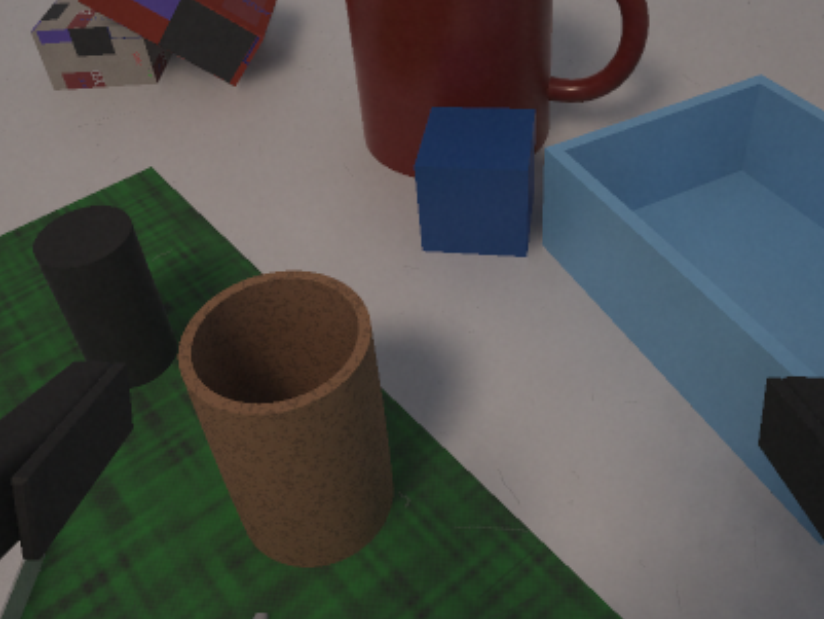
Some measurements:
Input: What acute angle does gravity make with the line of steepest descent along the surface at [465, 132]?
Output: Roughly 90 deg
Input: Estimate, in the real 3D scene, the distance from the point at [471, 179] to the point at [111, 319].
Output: Roughly 12 centimetres
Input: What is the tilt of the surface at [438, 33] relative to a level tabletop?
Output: Roughly 90 deg
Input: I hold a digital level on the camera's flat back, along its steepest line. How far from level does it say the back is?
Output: Roughly 45 deg
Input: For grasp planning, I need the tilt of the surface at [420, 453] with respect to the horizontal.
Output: Roughly 0 deg
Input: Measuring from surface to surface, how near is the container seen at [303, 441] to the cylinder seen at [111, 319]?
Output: Roughly 5 centimetres
